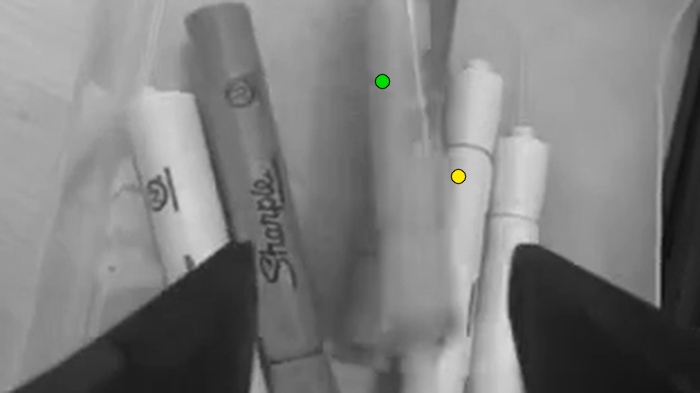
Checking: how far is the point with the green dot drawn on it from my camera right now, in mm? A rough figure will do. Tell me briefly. Around 182mm.
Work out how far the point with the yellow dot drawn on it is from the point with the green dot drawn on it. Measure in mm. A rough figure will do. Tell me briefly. Roughly 40mm in a straight line.
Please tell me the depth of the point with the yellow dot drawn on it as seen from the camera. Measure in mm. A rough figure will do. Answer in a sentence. I'd say 206mm.
